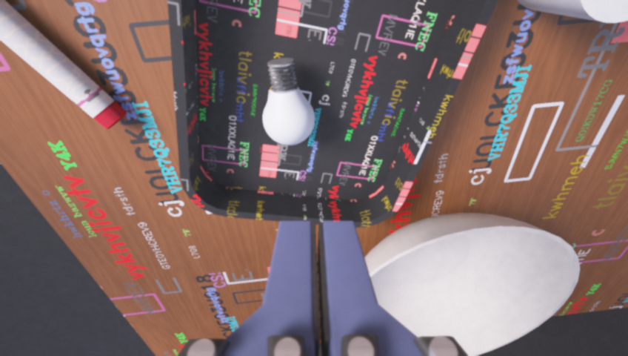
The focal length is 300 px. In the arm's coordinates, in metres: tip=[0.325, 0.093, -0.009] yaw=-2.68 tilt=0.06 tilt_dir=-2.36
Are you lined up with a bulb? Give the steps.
Bulb: pixel (286, 105)
Where the gripper would land: (302, 121)
Error right in the picture ≈ -0.009 m
Error up in the picture ≈ 0.008 m
Picture right, in the arm's axes = (cos(yaw), sin(yaw)) = (cos(-2.68), sin(-2.68)) = (-0.895, -0.445)
Picture up, in the arm's axes = (-sin(yaw), cos(yaw)) = (0.445, -0.895)
Move = error right · picture right + error up · picture up = -0.009 · (-0.895, -0.445) + 0.008 · (0.445, -0.895) = (0.012, -0.003) m
Goal = tip + move = (0.325, 0.093) + (0.012, -0.003) = (0.337, 0.090) m
Length of the move = √(0.012² + (-0.003)²) = 0.012 m
Lined up (within 0.02 m)? 0.012 < 0.02, so yes
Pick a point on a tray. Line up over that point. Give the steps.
Tray: pixel (350, 84)
Where the gripper would land: (302, 121)
Error right in the picture ≈ 0.029 m
Error up in the picture ≈ 0.011 m
Picture right, in the arm's axes = (cos(yaw), sin(yaw)) = (cos(-2.68), sin(-2.68)) = (-0.895, -0.445)
Picture up, in the arm's axes = (-sin(yaw), cos(yaw)) = (0.445, -0.895)
Move = error right · picture right + error up · picture up = 0.029 · (-0.895, -0.445) + 0.011 · (0.445, -0.895) = (-0.021, -0.023) m
Goal = tip + move = (0.325, 0.093) + (-0.021, -0.023) = (0.304, 0.070) m
Length of the move = √((-0.021)² + (-0.023)²) = 0.031 m
Lined up already (within 0.02 m)? 0.031 ≥ 0.02, so no
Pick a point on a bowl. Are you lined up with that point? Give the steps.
Bowl: pixel (472, 277)
Where the gripper would land: (302, 121)
Error right in the picture ≈ 0.164 m
Error up in the picture ≈ -0.170 m
Picture right, in the arm's axes = (cos(yaw), sin(yaw)) = (cos(-2.68), sin(-2.68)) = (-0.895, -0.445)
Picture up, in the arm's axes = (-sin(yaw), cos(yaw)) = (0.445, -0.895)
Move = error right · picture right + error up · picture up = 0.164 · (-0.895, -0.445) + (-0.170) · (0.445, -0.895) = (-0.222, 0.079) m
Goal = tip + move = (0.325, 0.093) + (-0.222, 0.079) = (0.103, 0.172) m
Length of the move = √((-0.222)² + 0.079²) = 0.236 m
Lined up (within 0.02 m)? 0.236 ≥ 0.02, so no
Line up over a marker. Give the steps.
Marker: pixel (57, 67)
Where the gripper would land: (302, 121)
Error right in the picture ≈ -0.119 m
Error up in the picture ≈ 0.022 m
Picture right, in the arm's axes = (cos(yaw), sin(yaw)) = (cos(-2.68), sin(-2.68)) = (-0.895, -0.445)
Picture up, in the arm's axes = (-sin(yaw), cos(yaw)) = (0.445, -0.895)
Move = error right · picture right + error up · picture up = -0.119 · (-0.895, -0.445) + 0.022 · (0.445, -0.895) = (0.116, 0.033) m
Goal = tip + move = (0.325, 0.093) + (0.116, 0.033) = (0.441, 0.126) m
Length of the move = √(0.116² + 0.033²) = 0.121 m
Lined up already (within 0.02 m)? 0.121 ≥ 0.02, so no
